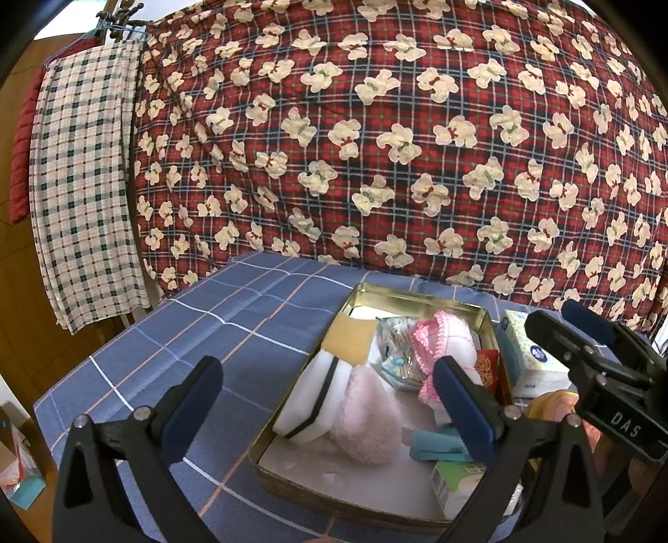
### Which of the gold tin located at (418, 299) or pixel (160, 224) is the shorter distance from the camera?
the gold tin located at (418, 299)

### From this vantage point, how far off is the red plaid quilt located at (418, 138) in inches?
~13.9 in

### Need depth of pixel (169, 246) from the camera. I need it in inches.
~26.9 in

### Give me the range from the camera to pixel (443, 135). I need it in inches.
~13.2 in

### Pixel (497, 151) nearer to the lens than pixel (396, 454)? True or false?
false

